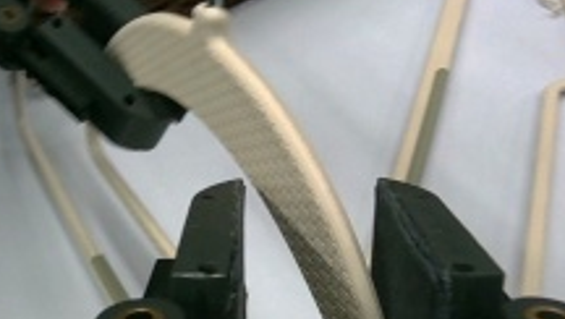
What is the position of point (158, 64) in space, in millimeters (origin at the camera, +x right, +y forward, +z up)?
(-30, 138, 23)

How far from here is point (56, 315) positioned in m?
0.235

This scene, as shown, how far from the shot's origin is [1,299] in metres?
0.246

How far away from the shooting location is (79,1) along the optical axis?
0.170m

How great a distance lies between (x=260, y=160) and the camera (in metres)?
0.096

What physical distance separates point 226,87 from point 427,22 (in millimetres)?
253

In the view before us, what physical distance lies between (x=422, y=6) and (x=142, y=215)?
8.21 inches

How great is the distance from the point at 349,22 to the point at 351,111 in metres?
0.080

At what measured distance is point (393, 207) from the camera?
0.095 meters

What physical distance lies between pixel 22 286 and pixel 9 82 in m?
0.174

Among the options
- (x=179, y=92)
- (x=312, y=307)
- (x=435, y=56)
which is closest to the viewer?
(x=179, y=92)

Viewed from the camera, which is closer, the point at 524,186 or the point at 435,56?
the point at 524,186

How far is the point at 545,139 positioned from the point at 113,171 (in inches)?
8.14

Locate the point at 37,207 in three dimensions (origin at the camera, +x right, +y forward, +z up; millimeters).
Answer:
(-125, 283, -25)

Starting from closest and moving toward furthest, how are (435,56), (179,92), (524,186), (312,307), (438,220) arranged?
(438,220), (179,92), (312,307), (524,186), (435,56)

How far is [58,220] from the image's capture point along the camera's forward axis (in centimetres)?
27.5

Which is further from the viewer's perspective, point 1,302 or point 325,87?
point 325,87

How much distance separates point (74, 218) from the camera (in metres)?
0.273

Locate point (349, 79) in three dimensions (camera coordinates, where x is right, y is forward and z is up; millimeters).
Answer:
(36, 313, 43)

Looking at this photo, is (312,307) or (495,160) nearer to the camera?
(312,307)

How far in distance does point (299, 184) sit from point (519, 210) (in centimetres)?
17.5

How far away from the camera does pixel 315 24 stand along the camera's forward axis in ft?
1.169

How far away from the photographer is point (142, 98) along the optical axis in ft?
0.493
